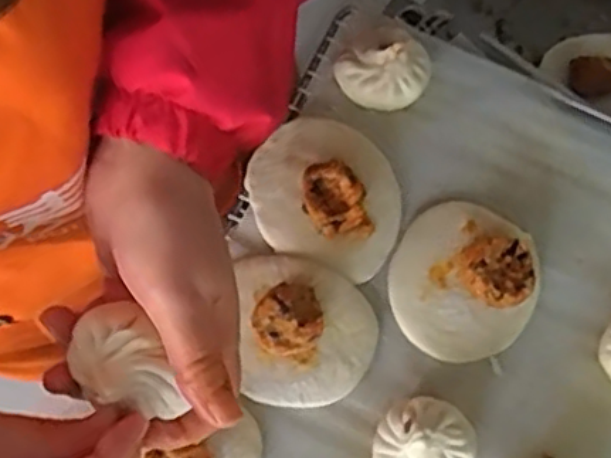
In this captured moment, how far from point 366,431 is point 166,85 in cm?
24.9

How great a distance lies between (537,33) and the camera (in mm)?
697

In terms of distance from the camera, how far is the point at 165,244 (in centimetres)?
32.2

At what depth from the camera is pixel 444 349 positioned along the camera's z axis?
1.576 feet

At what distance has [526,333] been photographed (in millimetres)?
486

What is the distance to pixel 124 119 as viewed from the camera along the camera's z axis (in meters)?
0.333

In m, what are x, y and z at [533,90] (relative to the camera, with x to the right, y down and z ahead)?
(0.151, -0.092, 0.534)

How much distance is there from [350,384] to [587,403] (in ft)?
0.460

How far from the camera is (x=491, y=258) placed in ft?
1.545

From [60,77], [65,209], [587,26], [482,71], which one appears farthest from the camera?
[587,26]

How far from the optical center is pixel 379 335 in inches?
19.01

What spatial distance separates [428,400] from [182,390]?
0.169 m

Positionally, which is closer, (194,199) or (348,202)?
(194,199)

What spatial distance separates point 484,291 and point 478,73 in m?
0.157

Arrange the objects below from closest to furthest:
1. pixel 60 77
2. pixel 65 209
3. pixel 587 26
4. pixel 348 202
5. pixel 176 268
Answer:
pixel 60 77
pixel 176 268
pixel 65 209
pixel 348 202
pixel 587 26

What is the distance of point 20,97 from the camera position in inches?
11.12

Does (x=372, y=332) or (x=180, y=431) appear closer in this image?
(x=180, y=431)

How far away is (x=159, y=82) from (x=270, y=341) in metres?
0.187

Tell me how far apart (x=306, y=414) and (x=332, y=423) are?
0.052ft

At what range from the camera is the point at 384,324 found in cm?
48.6

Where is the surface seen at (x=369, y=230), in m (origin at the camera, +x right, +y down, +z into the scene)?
(0.039, 0.001, 0.498)

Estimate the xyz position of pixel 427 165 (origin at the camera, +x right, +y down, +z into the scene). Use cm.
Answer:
(7.9, -4.1, 51.9)

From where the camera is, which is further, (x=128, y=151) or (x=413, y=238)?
(x=413, y=238)
